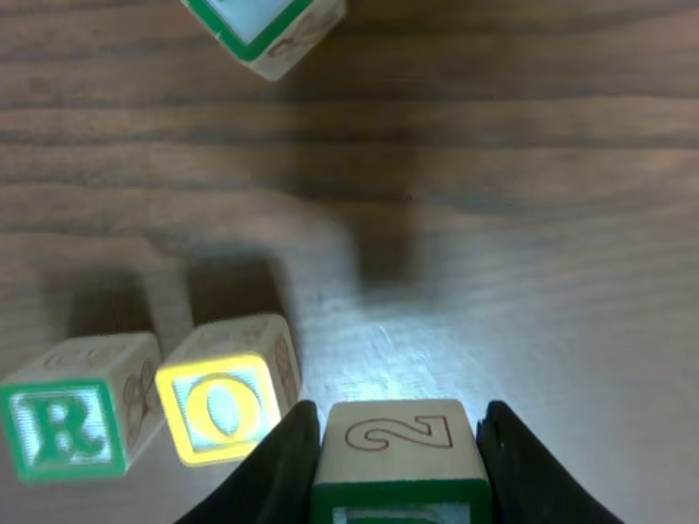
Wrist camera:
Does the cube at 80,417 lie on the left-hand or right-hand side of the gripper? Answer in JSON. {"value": "left"}
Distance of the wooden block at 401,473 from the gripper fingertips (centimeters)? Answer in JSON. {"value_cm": 2.2}
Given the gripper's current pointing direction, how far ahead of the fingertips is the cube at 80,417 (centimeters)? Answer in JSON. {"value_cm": 2.3}
